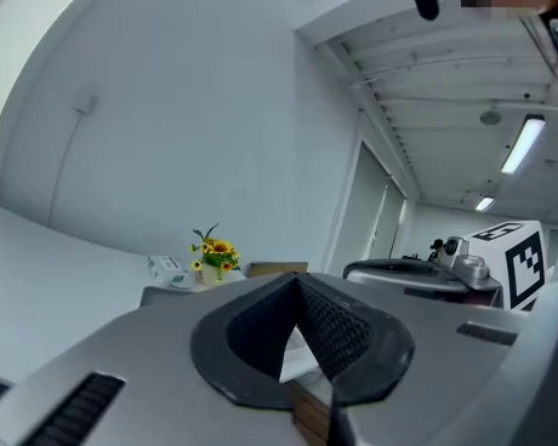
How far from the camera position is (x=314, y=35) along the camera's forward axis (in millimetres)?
882

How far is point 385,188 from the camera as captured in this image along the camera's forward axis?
2979 mm

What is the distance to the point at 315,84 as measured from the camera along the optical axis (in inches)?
44.93

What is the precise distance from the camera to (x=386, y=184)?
298.9cm

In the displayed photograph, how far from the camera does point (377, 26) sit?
30.61 inches

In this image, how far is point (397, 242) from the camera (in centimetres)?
422.2

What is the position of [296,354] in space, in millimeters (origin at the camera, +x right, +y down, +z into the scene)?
(40, 338, 433)

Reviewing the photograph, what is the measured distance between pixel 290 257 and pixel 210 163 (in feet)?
3.000

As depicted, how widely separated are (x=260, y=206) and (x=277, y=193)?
155 mm

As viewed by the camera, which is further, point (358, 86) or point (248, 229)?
point (358, 86)

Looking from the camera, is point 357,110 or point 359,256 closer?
point 357,110

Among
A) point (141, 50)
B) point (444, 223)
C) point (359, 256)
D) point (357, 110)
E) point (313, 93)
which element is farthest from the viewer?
point (444, 223)

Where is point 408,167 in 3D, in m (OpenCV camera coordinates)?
(2.436, -0.955, 2.868)

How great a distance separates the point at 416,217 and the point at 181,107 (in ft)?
17.373

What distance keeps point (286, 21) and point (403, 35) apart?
36.74 inches

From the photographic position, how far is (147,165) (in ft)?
2.214

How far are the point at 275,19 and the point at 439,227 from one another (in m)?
5.186

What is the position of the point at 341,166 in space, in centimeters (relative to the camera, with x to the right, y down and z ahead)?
(59.9, -52.8, 162.4)

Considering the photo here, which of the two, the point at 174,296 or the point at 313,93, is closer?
the point at 174,296

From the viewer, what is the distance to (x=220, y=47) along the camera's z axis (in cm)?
66.2

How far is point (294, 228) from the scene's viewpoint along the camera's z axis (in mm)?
1383

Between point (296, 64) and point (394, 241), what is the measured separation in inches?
182.61

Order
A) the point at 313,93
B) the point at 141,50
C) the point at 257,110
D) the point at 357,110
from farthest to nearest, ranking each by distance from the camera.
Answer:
the point at 357,110
the point at 313,93
the point at 257,110
the point at 141,50
